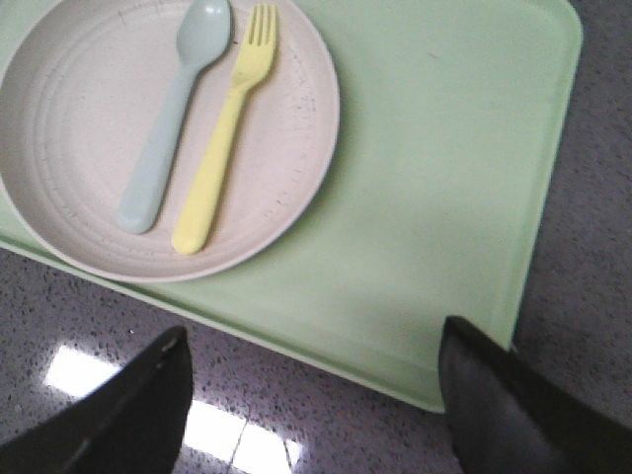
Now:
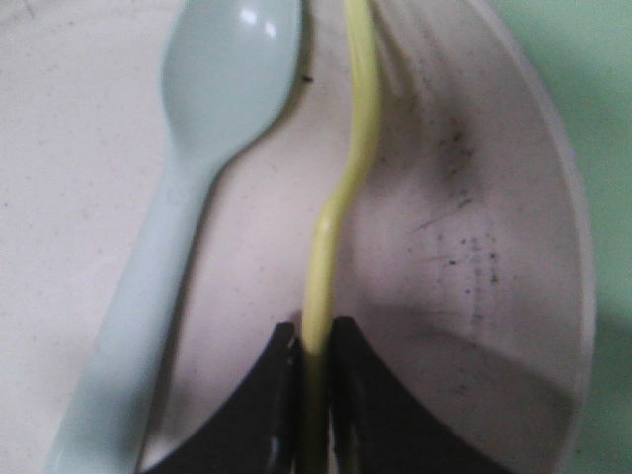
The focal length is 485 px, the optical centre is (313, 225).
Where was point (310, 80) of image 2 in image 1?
[236, 43]
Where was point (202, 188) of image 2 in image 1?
[192, 80]
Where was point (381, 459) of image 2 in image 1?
on the gripper
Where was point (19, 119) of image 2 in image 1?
[117, 64]
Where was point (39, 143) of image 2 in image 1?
[125, 72]
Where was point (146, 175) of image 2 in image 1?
[169, 81]
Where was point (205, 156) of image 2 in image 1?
[193, 67]
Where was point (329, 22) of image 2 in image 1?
[242, 18]
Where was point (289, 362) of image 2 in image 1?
on the gripper
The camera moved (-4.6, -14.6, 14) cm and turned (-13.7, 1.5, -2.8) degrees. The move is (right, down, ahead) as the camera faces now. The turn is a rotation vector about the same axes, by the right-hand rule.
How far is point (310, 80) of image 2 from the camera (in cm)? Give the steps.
Match in image 1: (236, 43)
Lens distortion: small
With the camera's turn undone = (236, 43) rotated by (13.7, -1.5, 2.8) degrees = (225, -111)
Shift in y = -111 - 80 = -191 px
Pixels from centre = -111 - 225 = -336 px
Depth = (focal length * move down - pixels from centre * move ahead) / shift = (485 * (-14.6) - (-336) * 14) / (-191) = (-7081 - (-4704)) / (-191) = -2377 / (-191) = 12.4 cm
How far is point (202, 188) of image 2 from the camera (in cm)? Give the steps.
Match in image 1: (192, 80)
Lens distortion: small
With the camera's turn undone = (192, 80) rotated by (13.7, -1.5, 2.8) degrees = (175, -68)
Shift in y = -68 - 188 = -256 px
Pixels from centre = -68 - 225 = -293 px
Depth = (focal length * move down - pixels from centre * move ahead) / shift = (485 * (-14.6) - (-293) * 14) / (-256) = (-7081 - (-4102)) / (-256) = -2979 / (-256) = 11.6 cm
